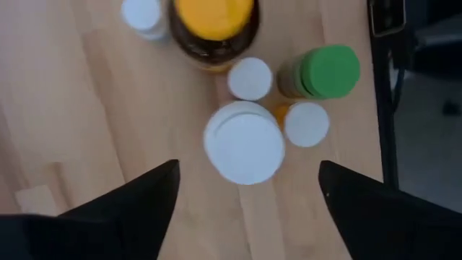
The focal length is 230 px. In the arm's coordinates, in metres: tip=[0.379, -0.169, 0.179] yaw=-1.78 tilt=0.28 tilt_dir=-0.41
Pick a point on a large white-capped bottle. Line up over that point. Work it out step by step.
Large white-capped bottle: pixel (245, 141)
Going straight down, the gripper lands at: (242, 154)
Offset right in the image ≈ 0.001 m
Offset up in the image ≈ 0.008 m
Image right, in the arm's axes = (cos(yaw), sin(yaw)) = (cos(-1.78), sin(-1.78)) = (-0.208, -0.978)
Image up, in the arm's axes = (-sin(yaw), cos(yaw)) = (0.978, -0.208)
Move = offset right * image right + offset up * image up = 0.001 * (-0.208, -0.978) + 0.008 * (0.978, -0.208) = (0.008, -0.003) m
Goal = tip + move = (0.379, -0.169) + (0.008, -0.003) = (0.387, -0.172) m
Length of the move = sqrt(0.008^2 + (-0.003)^2) = 0.009 m
Lined up to begin with (within 0.02 m)? 0.009 < 0.02, so yes
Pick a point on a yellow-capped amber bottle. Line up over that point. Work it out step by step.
Yellow-capped amber bottle: pixel (213, 25)
Going straight down, the gripper lands at: (242, 154)
Offset right in the image ≈ -0.019 m
Offset up in the image ≈ 0.085 m
Image right, in the arm's axes = (cos(yaw), sin(yaw)) = (cos(-1.78), sin(-1.78)) = (-0.208, -0.978)
Image up, in the arm's axes = (-sin(yaw), cos(yaw)) = (0.978, -0.208)
Move = offset right * image right + offset up * image up = -0.019 * (-0.208, -0.978) + 0.085 * (0.978, -0.208) = (0.087, 0.001) m
Goal = tip + move = (0.379, -0.169) + (0.087, 0.001) = (0.466, -0.168) m
Length of the move = sqrt(0.087^2 + 0.001^2) = 0.087 m
Lined up to begin with (within 0.02 m)? 0.087 >= 0.02, so no
